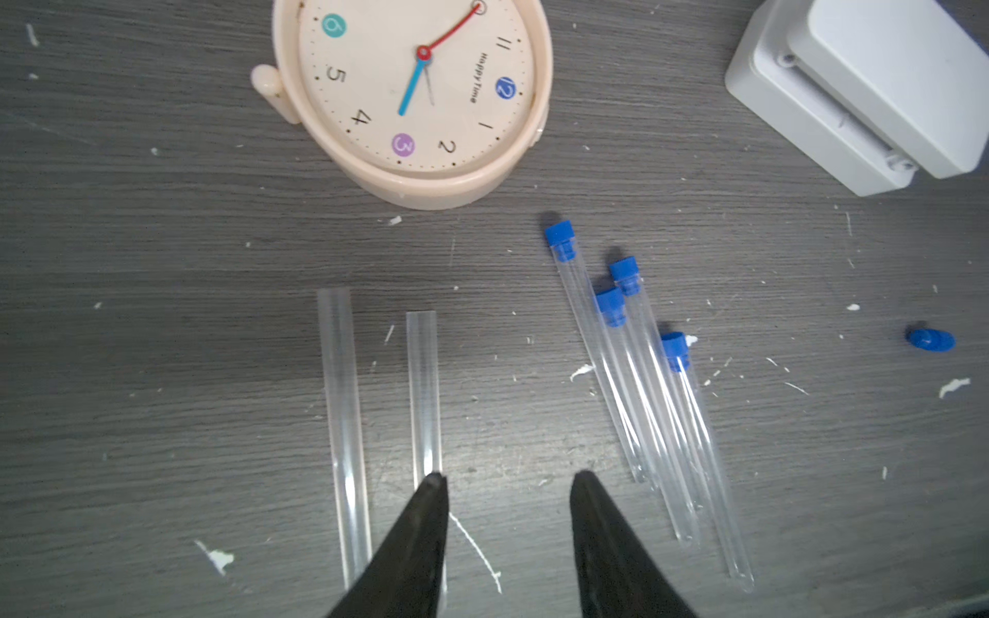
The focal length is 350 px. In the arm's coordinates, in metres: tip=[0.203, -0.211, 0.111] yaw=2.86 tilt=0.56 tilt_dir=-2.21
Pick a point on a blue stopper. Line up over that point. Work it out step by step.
Blue stopper: at (623, 269)
Going straight down, the gripper lands at: (460, 407)
Offset right in the picture ≈ 0.092 m
Offset up in the picture ≈ 0.074 m
Picture right, in the arm's axes = (cos(yaw), sin(yaw)) = (cos(2.86), sin(2.86)) = (-0.961, 0.278)
Picture up, in the arm's axes = (-sin(yaw), cos(yaw)) = (-0.278, -0.961)
Move = offset right × picture right + offset up × picture up = 0.092 × (-0.961, 0.278) + 0.074 × (-0.278, -0.961) = (-0.109, -0.046) m
New position = tip + move = (0.203, -0.211) + (-0.109, -0.046) = (0.094, -0.257) m
Length of the move = √((-0.109)² + (-0.046)²) = 0.118 m
Already lined up (within 0.02 m)? 0.118 ≥ 0.02, so no
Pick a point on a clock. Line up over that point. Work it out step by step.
Clock: at (413, 84)
Going straight down, the gripper lands at: (460, 407)
Offset right in the picture ≈ -0.026 m
Offset up in the picture ≈ 0.141 m
Picture right, in the arm's axes = (cos(yaw), sin(yaw)) = (cos(2.86), sin(2.86)) = (-0.961, 0.278)
Picture up, in the arm's axes = (-sin(yaw), cos(yaw)) = (-0.278, -0.961)
Move = offset right × picture right + offset up × picture up = -0.026 × (-0.961, 0.278) + 0.141 × (-0.278, -0.961) = (-0.014, -0.143) m
New position = tip + move = (0.203, -0.211) + (-0.014, -0.143) = (0.189, -0.354) m
Length of the move = √((-0.014)² + (-0.143)²) = 0.144 m
Already lined up (within 0.02 m)? 0.144 ≥ 0.02, so no
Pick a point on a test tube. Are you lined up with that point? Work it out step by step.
Test tube: at (561, 237)
Going straight down, the gripper lands at: (460, 407)
Offset right in the picture ≈ 0.055 m
Offset up in the picture ≈ 0.089 m
Picture right, in the arm's axes = (cos(yaw), sin(yaw)) = (cos(2.86), sin(2.86)) = (-0.961, 0.278)
Picture up, in the arm's axes = (-sin(yaw), cos(yaw)) = (-0.278, -0.961)
Move = offset right × picture right + offset up × picture up = 0.055 × (-0.961, 0.278) + 0.089 × (-0.278, -0.961) = (-0.078, -0.070) m
New position = tip + move = (0.203, -0.211) + (-0.078, -0.070) = (0.125, -0.281) m
Length of the move = √((-0.078)² + (-0.070)²) = 0.105 m
Lined up (within 0.02 m)? 0.105 ≥ 0.02, so no
